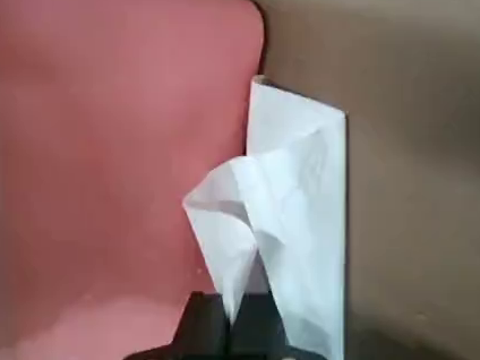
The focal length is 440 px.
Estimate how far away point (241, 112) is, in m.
0.16
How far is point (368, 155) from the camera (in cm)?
12.9
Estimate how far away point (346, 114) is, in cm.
13.3
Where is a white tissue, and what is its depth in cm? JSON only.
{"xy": [271, 204], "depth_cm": 15.7}
